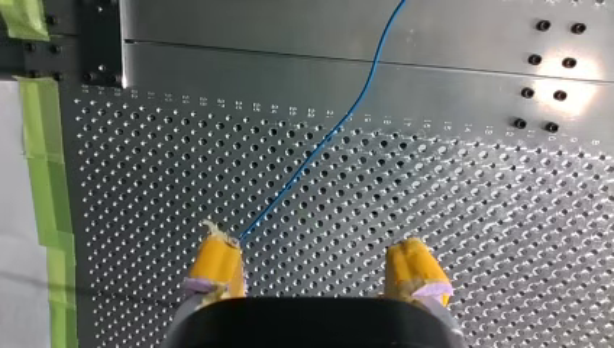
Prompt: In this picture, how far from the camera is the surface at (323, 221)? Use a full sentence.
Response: The range from the camera to the surface at (323, 221) is 49.6 cm.

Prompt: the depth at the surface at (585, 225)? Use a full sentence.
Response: The camera sees the surface at (585, 225) at a depth of 45.0 cm.

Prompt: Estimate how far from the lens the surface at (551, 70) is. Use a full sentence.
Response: Measured from the camera, the surface at (551, 70) is 41.0 cm away.

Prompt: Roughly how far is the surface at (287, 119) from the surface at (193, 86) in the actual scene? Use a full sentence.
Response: The direct distance between the surface at (287, 119) and the surface at (193, 86) works out to 10.8 cm.

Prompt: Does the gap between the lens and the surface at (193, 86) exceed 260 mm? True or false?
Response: True

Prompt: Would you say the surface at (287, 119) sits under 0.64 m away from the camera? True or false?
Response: True

